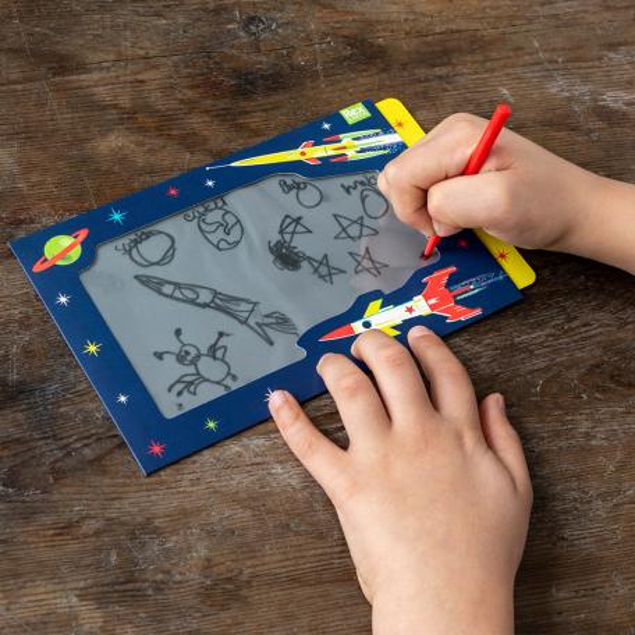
Q: Do you think the magic slate drawing board or the red stylus pencil is bigger in real life? Tell me briefly.
A: The magic slate drawing board, in real size.
Q: Is the breadth of the magic slate drawing board smaller than 10 inches?
A: Yes.
Q: Between the magic slate drawing board at (254, 279) and the red stylus pencil at (478, 158), how far is it? Tell me briefly.
A: approx 5.1 inches
Q: Find the true width of the red stylus pencil. Answer in a sentence.
A: I'd estimate 0.3 inches.
